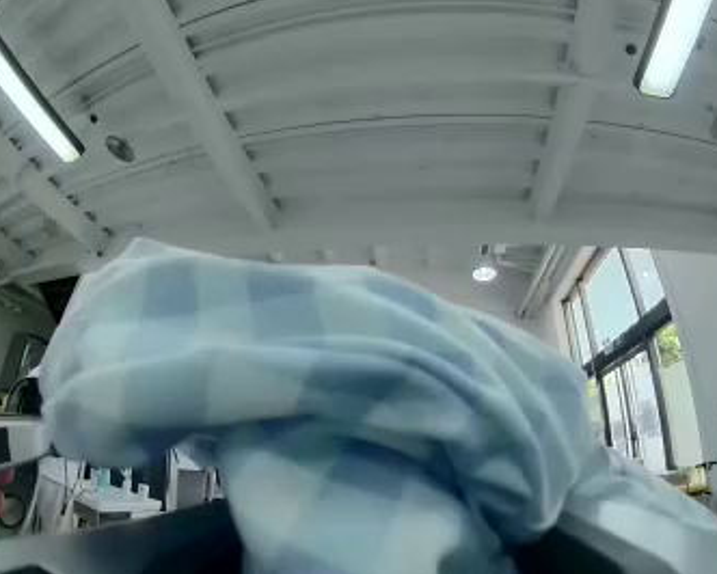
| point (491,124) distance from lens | 1.69 m |
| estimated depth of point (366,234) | 2.28 m |
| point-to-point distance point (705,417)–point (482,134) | 3.44 m |
